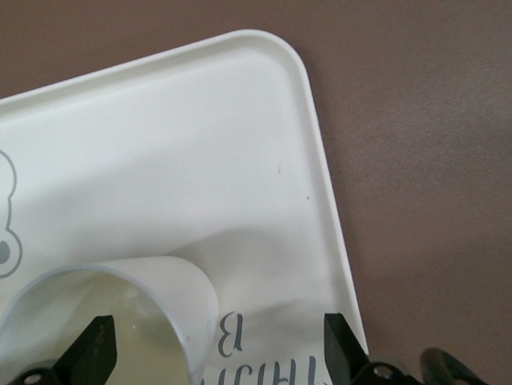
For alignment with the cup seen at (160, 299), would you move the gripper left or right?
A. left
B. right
A
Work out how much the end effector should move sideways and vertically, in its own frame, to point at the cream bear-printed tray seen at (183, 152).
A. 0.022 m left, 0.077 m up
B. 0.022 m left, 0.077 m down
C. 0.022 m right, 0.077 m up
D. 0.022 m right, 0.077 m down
A
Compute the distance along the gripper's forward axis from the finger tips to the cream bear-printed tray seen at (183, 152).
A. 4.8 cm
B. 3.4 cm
A
